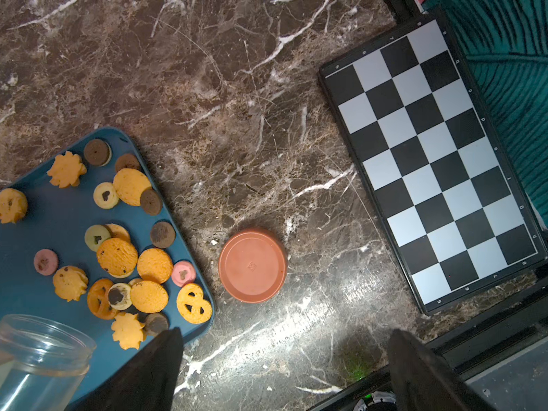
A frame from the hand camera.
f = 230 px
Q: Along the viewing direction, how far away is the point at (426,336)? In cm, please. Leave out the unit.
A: 26.4
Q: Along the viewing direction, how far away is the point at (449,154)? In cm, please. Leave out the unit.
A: 23.7
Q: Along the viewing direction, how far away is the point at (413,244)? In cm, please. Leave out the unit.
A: 24.0
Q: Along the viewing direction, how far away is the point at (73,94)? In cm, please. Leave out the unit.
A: 31.3
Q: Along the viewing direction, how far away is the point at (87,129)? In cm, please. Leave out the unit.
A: 31.1
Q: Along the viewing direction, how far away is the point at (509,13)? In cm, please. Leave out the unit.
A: 22.7
